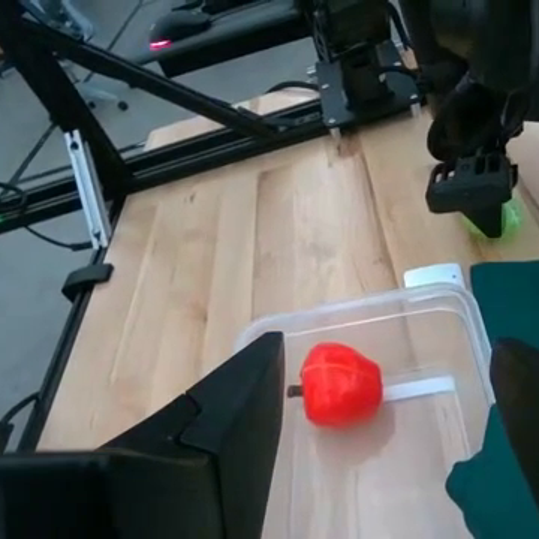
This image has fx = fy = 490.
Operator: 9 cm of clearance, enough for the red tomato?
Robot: Yes.
